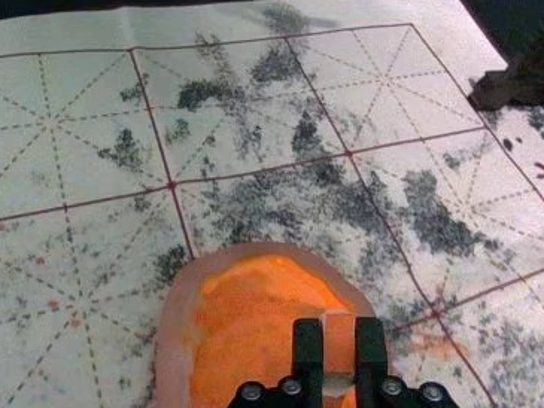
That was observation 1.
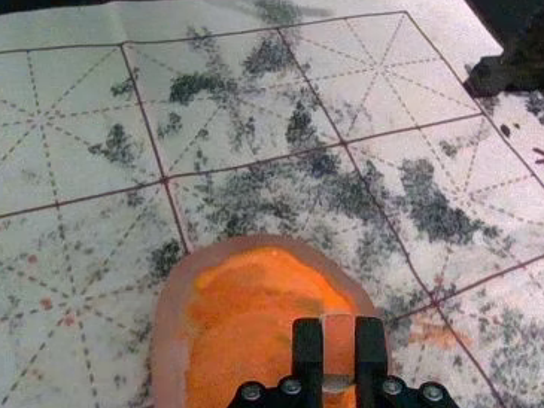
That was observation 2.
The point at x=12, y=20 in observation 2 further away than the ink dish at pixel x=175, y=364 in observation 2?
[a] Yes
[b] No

a

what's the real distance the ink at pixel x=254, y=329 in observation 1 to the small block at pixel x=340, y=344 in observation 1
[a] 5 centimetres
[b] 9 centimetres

b

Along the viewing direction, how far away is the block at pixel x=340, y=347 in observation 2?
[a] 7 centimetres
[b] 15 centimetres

b

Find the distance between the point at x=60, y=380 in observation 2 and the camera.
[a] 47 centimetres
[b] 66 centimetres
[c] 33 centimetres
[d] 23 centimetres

d

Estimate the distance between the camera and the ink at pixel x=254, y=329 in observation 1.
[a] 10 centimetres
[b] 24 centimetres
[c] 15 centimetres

b

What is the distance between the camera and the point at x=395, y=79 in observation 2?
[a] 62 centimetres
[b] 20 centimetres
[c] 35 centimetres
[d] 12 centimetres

c

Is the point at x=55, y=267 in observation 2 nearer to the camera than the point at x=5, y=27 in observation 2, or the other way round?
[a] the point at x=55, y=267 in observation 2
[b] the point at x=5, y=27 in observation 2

a

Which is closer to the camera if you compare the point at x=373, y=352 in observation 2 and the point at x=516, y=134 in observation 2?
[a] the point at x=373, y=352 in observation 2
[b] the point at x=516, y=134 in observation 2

a

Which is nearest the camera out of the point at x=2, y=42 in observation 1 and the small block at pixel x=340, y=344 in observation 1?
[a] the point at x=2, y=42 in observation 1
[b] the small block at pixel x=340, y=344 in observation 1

b

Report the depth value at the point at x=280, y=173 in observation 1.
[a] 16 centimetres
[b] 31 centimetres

b

